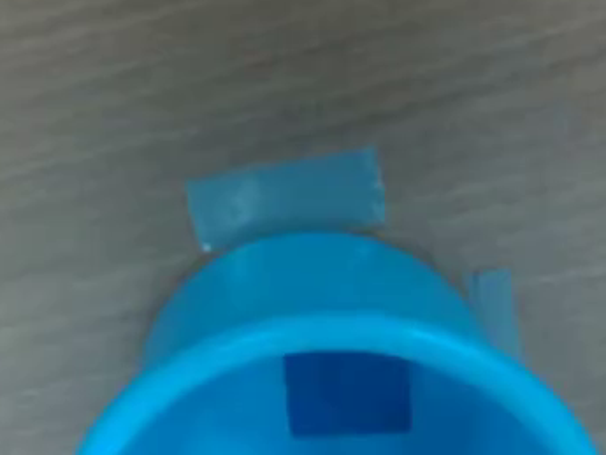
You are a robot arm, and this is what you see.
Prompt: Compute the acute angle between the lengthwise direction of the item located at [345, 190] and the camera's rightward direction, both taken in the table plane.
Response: 8 deg

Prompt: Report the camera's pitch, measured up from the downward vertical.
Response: 18 deg

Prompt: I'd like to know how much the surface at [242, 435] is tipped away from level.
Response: 2 deg

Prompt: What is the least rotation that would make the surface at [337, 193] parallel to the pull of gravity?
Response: 90 deg

